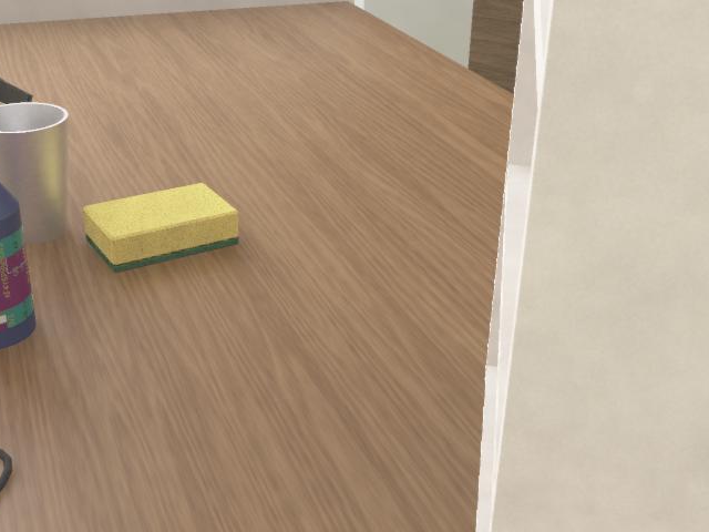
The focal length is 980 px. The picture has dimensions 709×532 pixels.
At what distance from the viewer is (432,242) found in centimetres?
86.8

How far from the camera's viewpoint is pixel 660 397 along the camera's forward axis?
0.922 feet

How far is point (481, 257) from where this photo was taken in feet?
2.767

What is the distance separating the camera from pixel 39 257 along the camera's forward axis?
822 mm

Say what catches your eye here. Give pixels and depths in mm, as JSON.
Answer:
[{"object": "cup", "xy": [29, 162], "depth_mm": 802}, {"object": "sponge", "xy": [160, 226], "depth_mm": 808}]

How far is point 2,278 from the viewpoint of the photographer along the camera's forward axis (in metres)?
0.675

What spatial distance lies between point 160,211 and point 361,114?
40.4cm

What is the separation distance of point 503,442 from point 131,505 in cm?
32.0

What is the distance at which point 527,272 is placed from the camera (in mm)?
270

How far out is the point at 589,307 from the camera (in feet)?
0.891

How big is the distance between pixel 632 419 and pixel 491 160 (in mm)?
783

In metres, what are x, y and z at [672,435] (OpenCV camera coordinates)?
(0.093, 0.049, 0.286)

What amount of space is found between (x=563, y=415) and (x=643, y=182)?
0.076 m

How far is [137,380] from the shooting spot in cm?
66.5

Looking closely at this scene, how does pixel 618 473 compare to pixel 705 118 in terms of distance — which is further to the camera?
pixel 618 473

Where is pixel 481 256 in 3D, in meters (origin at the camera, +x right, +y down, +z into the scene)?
(0.109, -0.008, 0.845)
